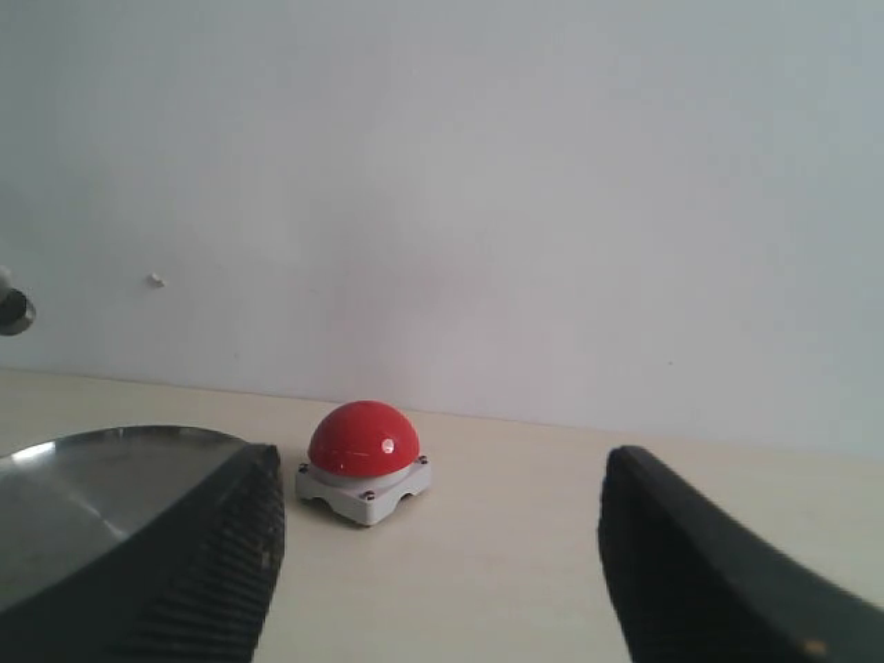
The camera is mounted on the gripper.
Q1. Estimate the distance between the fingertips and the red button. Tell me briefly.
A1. About 417 mm from the red button.

